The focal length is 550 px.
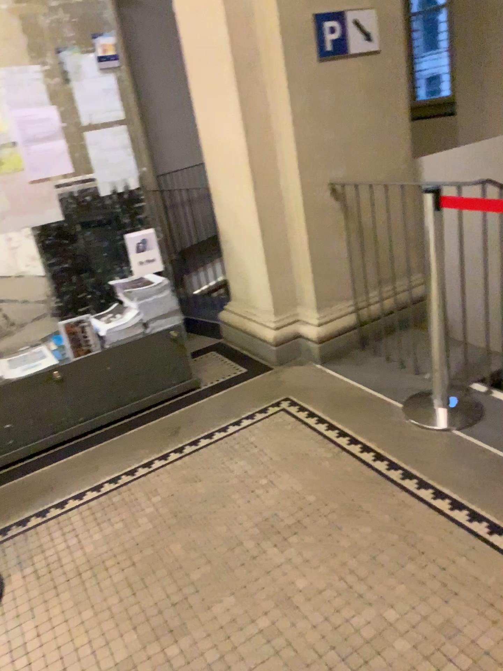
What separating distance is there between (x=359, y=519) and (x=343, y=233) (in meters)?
1.75

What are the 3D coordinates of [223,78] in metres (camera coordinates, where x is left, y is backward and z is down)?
(0.14, -2.88, -1.30)

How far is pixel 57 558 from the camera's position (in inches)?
81.4

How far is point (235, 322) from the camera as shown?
11.9ft

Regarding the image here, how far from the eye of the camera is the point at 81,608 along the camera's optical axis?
5.97ft

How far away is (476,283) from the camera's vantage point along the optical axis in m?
3.93

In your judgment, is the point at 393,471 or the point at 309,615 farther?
the point at 393,471

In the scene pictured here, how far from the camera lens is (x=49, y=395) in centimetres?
283

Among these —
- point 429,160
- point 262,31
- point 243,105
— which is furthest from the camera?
point 429,160

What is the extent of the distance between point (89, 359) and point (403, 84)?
239 cm

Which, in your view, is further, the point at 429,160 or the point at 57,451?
the point at 429,160

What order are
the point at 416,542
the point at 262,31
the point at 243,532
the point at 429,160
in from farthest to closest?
1. the point at 429,160
2. the point at 262,31
3. the point at 243,532
4. the point at 416,542

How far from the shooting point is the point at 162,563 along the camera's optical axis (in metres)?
1.94

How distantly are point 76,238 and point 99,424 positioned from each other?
3.24ft

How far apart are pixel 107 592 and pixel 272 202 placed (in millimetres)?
2123

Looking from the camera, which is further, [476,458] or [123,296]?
[123,296]

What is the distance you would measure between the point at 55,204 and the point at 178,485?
1429 millimetres

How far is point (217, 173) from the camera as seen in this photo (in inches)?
127

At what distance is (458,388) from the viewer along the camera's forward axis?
2664mm

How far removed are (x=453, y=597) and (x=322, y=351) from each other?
181 centimetres

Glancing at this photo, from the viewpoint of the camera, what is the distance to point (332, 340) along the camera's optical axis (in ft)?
10.9

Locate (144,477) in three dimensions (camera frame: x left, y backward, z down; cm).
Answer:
(48, -247, 67)

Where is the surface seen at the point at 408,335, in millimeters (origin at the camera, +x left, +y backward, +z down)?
(-944, -3287, 44)
